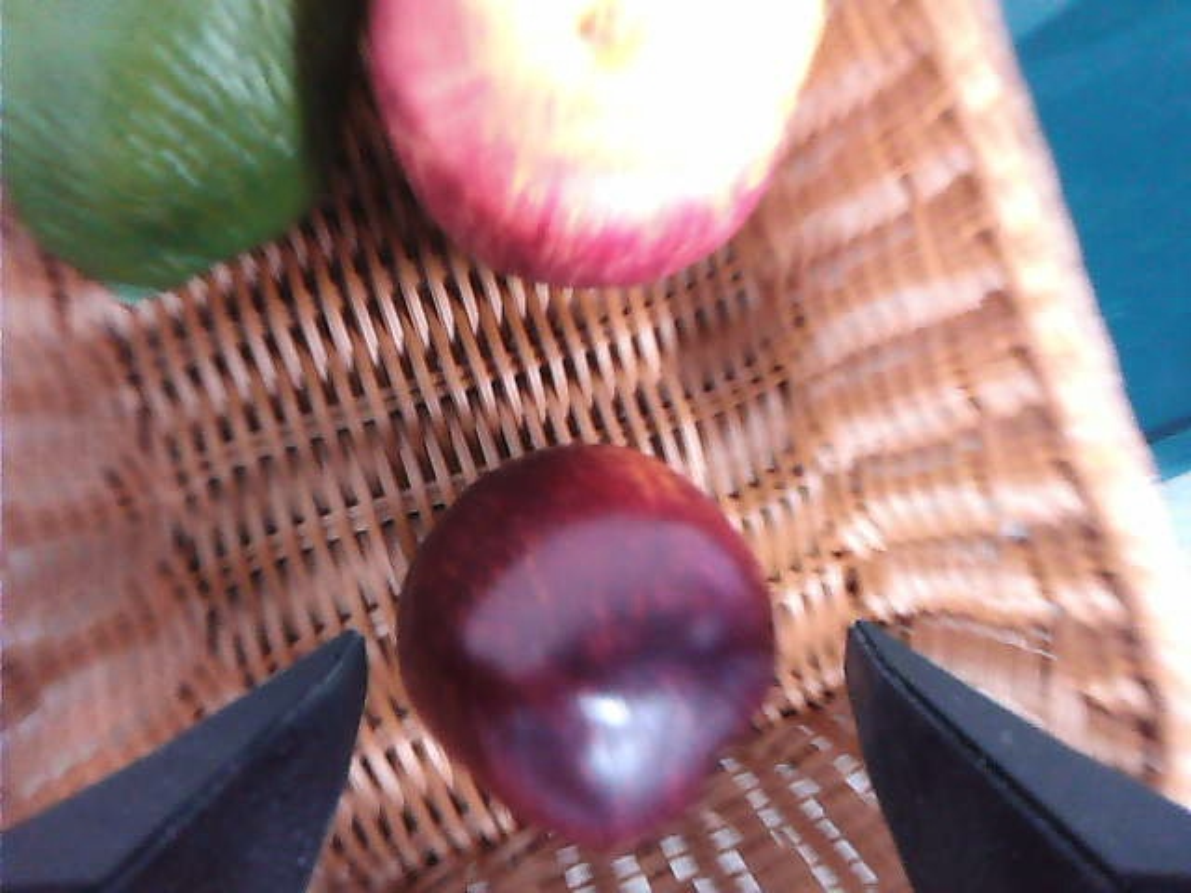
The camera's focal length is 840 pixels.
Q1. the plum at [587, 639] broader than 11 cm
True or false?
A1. false

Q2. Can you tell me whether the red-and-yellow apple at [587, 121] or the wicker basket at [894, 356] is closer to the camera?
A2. red-and-yellow apple

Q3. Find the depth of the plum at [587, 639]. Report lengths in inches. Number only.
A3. 4.7

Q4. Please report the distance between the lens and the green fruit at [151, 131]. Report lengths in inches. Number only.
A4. 5.0

